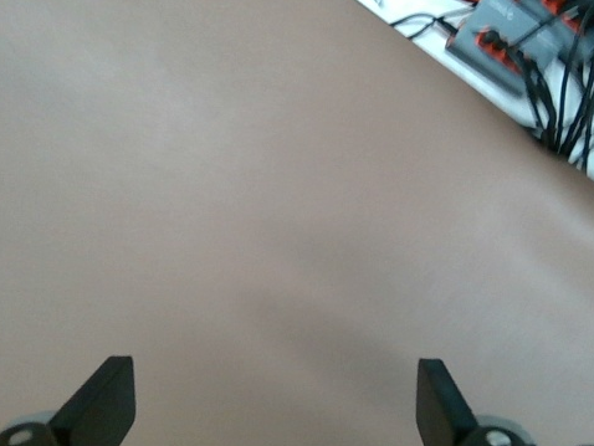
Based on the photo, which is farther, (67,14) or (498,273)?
(498,273)

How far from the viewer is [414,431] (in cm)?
50.0

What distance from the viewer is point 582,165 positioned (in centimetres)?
47.2

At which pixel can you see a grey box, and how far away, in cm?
[527, 21], 43.9 cm

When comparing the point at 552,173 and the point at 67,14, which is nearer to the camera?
the point at 67,14

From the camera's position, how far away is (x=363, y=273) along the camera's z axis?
0.478 m

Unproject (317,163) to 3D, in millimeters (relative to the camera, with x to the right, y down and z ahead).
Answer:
(20, -58, 463)

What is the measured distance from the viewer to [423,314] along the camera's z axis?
48.7 cm

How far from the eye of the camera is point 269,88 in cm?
45.2

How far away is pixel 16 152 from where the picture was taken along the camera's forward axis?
445 millimetres

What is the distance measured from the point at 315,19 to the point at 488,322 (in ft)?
1.143

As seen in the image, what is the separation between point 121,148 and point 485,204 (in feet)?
1.175

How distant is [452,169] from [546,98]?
0.108 metres

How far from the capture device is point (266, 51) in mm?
448

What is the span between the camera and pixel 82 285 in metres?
0.464

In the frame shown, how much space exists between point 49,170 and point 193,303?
7.21 inches

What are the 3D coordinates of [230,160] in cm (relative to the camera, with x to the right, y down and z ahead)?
(-6.3, -5.9, 45.7)

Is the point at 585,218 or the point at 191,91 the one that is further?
the point at 585,218
